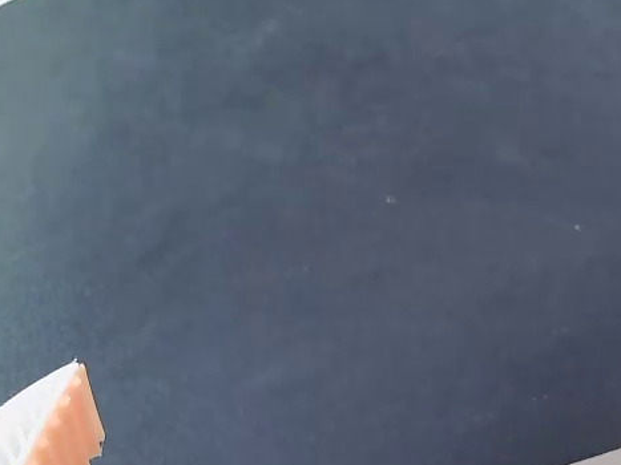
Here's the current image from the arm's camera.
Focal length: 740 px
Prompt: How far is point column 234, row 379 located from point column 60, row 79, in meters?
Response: approx. 0.334 m

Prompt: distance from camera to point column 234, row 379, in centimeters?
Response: approx. 39.7 cm

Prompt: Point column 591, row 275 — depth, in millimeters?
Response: approx. 411 mm

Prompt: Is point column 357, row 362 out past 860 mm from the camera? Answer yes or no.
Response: no

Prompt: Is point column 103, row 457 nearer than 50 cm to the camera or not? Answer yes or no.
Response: yes

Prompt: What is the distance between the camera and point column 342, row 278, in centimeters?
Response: approx. 43.0 cm

